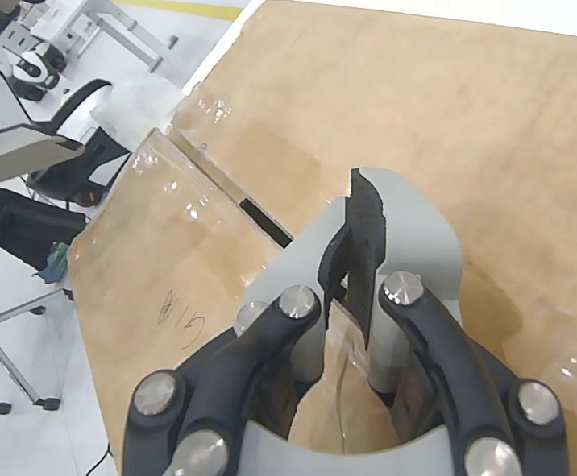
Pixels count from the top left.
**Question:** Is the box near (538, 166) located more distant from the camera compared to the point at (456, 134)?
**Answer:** No.

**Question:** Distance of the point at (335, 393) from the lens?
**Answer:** About 0.127 m.

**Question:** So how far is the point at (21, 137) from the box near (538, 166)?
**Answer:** About 0.192 m.

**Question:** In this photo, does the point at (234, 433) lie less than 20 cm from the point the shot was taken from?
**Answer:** Yes.

